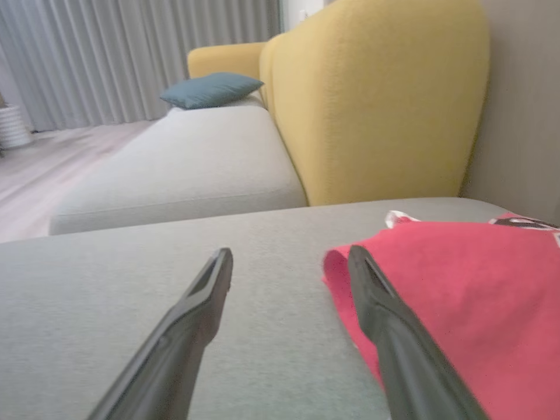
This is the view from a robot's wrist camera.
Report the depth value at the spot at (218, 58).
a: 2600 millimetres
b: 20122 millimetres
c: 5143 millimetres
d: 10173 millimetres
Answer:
a
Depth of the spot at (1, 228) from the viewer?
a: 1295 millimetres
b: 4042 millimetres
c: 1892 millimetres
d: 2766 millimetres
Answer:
a
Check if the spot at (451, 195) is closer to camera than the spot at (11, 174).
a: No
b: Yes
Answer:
b
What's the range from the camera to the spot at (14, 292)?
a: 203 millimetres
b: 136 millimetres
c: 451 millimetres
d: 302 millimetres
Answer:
d
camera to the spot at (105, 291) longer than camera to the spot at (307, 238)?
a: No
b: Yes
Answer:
a
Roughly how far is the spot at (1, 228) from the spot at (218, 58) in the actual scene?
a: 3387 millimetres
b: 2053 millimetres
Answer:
b
